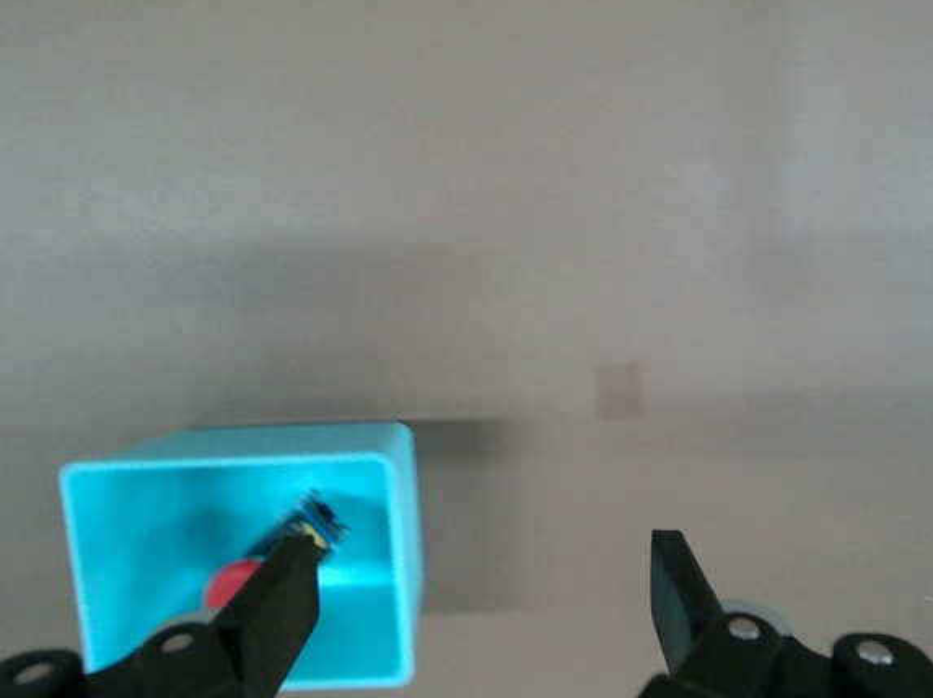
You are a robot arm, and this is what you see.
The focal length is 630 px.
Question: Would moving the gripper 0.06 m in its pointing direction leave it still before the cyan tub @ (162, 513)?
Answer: yes

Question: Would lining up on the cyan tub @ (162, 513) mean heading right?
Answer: no

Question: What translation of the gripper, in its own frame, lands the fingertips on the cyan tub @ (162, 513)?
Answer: left 0.179 m, down 0.055 m, forward 0.157 m

